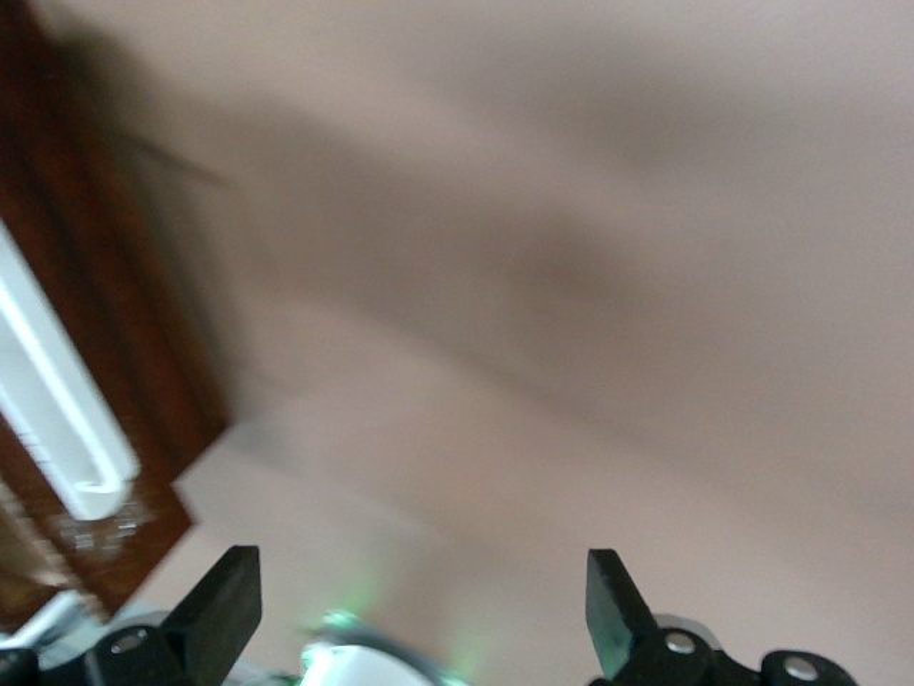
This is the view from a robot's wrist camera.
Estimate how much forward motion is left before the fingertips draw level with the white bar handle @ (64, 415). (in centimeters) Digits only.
21.0

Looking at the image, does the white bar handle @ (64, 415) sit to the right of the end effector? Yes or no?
no

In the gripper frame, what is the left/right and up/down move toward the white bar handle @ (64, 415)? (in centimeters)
left 25.5, then down 2.6

